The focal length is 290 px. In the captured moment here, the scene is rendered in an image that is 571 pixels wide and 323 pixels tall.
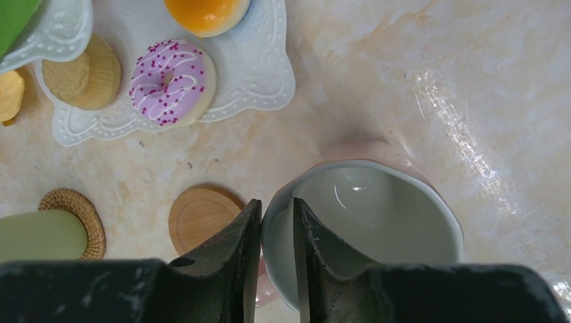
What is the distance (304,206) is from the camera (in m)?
0.13

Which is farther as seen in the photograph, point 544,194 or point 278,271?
point 544,194

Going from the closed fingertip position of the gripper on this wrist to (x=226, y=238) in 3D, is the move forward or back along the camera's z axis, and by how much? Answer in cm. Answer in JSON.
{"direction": "back", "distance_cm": 5.7}

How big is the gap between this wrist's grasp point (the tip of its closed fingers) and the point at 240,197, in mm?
119

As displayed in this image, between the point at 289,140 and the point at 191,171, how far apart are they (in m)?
0.10

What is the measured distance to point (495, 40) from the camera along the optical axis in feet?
0.60

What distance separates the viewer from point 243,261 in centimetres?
8.4

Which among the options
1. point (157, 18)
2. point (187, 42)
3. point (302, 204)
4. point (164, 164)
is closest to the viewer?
point (302, 204)

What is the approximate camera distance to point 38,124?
316mm

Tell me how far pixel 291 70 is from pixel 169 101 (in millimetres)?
89

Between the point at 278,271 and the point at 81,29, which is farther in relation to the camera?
the point at 278,271

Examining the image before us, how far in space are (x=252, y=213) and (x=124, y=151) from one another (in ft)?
0.75

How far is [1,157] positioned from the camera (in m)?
0.34

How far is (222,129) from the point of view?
25.3 cm

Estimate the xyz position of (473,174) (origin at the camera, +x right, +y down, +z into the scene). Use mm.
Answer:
(132, 8, 203)

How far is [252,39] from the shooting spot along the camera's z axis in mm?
224

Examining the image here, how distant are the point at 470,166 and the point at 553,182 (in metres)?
0.05

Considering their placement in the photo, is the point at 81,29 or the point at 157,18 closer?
the point at 81,29

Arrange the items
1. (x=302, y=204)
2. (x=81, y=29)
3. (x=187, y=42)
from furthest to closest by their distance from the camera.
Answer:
(x=187, y=42), (x=302, y=204), (x=81, y=29)

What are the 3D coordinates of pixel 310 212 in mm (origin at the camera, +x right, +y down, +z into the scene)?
(10, 20, 122)

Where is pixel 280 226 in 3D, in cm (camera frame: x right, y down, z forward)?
(-0.3, 3.2, 14.7)

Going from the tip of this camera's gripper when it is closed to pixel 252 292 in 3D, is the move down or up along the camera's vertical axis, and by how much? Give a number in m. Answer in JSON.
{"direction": "down", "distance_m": 0.027}

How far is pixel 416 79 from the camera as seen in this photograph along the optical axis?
202 millimetres

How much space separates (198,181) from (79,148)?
147mm

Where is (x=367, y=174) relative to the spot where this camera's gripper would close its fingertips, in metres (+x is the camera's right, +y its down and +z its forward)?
(0.062, -0.013, 0.059)

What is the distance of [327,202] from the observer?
8.05 inches
